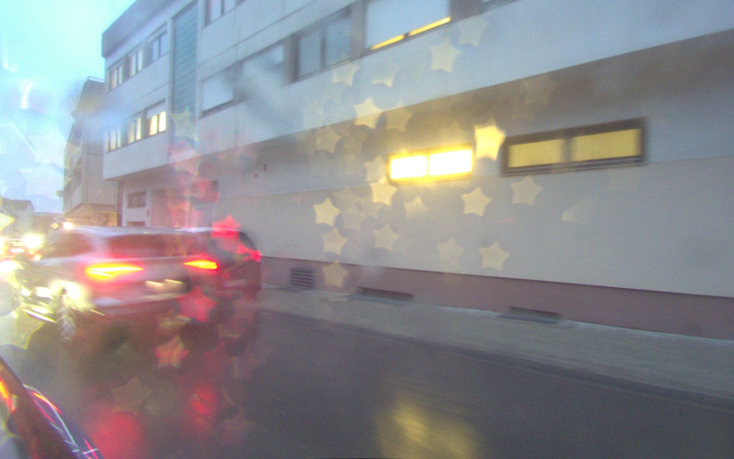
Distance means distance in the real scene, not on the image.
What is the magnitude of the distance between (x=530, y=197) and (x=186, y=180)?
13051 millimetres

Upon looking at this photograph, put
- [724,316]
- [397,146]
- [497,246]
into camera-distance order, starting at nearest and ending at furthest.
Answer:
1. [724,316]
2. [497,246]
3. [397,146]

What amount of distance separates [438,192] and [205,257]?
472cm

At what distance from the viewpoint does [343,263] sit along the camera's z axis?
9498 mm

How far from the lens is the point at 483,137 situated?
731 cm

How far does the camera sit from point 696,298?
5.25 m

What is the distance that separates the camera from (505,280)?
692 centimetres

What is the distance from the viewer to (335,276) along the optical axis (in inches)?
383

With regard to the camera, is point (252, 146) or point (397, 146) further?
point (252, 146)

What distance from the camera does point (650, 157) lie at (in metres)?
5.59

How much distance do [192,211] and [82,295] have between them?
1052cm

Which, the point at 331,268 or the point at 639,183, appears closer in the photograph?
the point at 639,183

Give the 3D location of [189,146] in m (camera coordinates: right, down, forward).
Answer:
(-5.94, -2.75, 13.20)

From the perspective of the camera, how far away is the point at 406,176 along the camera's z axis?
847 centimetres

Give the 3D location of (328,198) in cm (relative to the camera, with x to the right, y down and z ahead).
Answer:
(-85, -76, 989)

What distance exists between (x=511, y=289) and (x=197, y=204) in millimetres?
12189

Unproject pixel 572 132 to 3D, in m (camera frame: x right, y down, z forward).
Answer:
(3.50, -1.55, 6.32)

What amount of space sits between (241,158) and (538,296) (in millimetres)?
9915

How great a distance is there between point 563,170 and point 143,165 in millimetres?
15721

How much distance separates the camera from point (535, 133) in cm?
668

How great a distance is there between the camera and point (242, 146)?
11.1 m

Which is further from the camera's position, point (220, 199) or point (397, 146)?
point (220, 199)

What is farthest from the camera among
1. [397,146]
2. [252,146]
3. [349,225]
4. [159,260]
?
[252,146]
